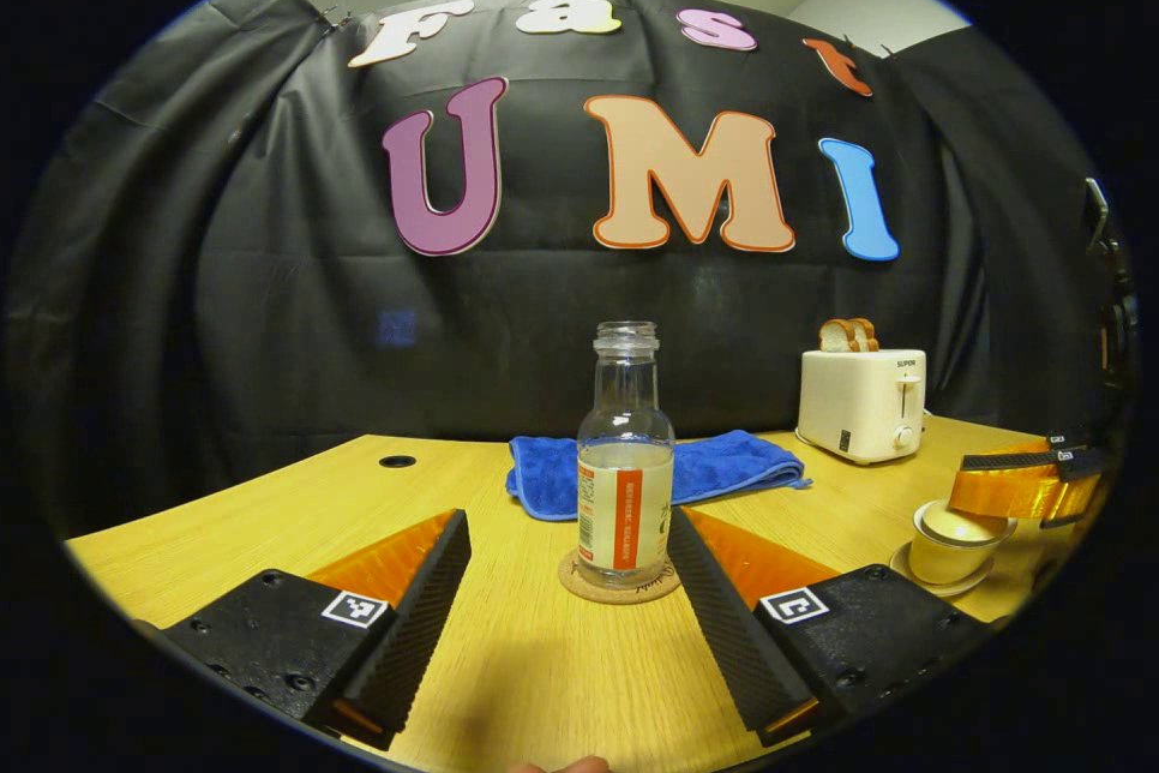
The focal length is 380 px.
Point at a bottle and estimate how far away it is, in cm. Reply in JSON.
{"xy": [629, 430], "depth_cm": 19.8}
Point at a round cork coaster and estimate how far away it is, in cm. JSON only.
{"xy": [607, 595], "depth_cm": 18.8}
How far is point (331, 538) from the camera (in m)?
0.242
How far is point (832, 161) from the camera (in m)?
0.498
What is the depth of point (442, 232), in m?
0.533
